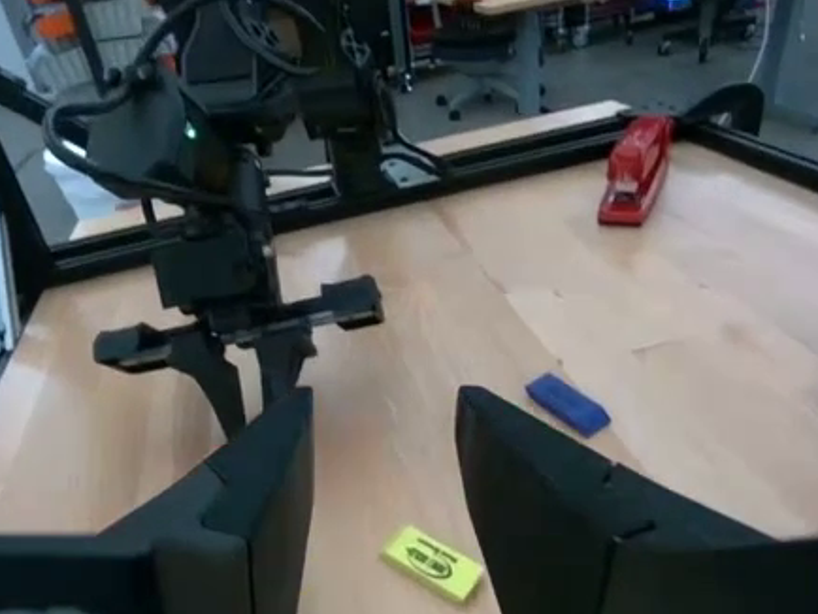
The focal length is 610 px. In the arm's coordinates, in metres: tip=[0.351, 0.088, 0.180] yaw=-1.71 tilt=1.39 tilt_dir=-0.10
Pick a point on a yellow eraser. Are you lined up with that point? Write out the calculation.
Yellow eraser: at (425, 558)
Spot straight below the gripper: below the picture
Offset right in the picture ~ -0.002 m
Offset up in the picture ~ 0.104 m
Picture right, in the arm's axes = (cos(yaw), sin(yaw)) = (cos(-1.71), sin(-1.71)) = (-0.139, -0.990)
Picture up, in the arm's axes = (-sin(yaw), cos(yaw)) = (0.990, -0.139)
Move = offset right * picture right + offset up * picture up = -0.002 * (-0.139, -0.990) + 0.104 * (0.990, -0.139) = (0.103, -0.012) m
Target = tip + move = (0.351, 0.088) + (0.103, -0.012) = (0.454, 0.076) m
Distance to move = sqrt(0.103**2 + (-0.012)**2) = 0.104 m
Lined up (within 0.02 m)? 0.104 >= 0.02, so no
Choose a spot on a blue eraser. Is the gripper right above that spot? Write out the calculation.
Blue eraser: at (583, 415)
Spot straight below the gripper: below the picture
Offset right in the picture ~ 0.099 m
Offset up in the picture ~ 0.185 m
Picture right, in the arm's axes = (cos(yaw), sin(yaw)) = (cos(-1.71), sin(-1.71)) = (-0.139, -0.990)
Picture up, in the arm's axes = (-sin(yaw), cos(yaw)) = (0.990, -0.139)
Move = offset right * picture right + offset up * picture up = 0.099 * (-0.139, -0.990) + 0.185 * (0.990, -0.139) = (0.169, -0.124) m
Target = tip + move = (0.351, 0.088) + (0.169, -0.124) = (0.520, -0.036) m
Distance to move = sqrt(0.169**2 + (-0.124)**2) = 0.210 m
Lined up (within 0.02 m)? 0.210 >= 0.02, so no
